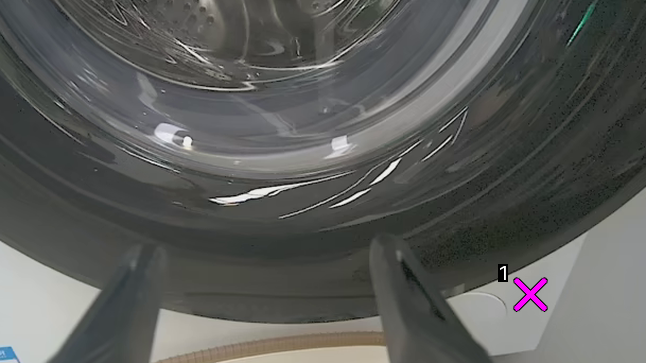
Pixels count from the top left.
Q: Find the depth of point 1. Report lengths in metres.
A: 0.513
